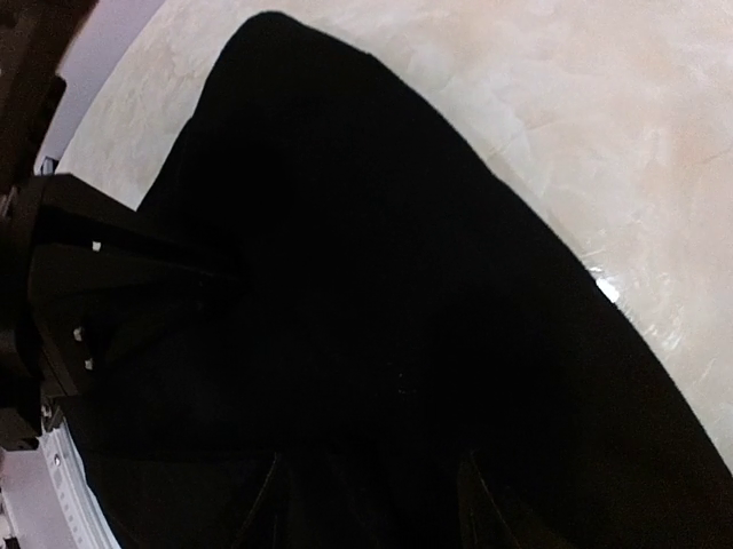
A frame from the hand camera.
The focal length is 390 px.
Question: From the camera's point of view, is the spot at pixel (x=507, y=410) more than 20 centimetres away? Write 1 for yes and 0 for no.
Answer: 0

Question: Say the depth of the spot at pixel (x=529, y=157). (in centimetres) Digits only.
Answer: 11.8

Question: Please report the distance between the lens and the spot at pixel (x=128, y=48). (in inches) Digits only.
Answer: 11.4

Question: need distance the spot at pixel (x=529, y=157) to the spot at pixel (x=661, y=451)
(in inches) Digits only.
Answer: 4.0

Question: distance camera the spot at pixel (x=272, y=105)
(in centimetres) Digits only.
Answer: 15.3

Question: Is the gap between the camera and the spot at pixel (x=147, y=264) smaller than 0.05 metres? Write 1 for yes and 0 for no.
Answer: 0

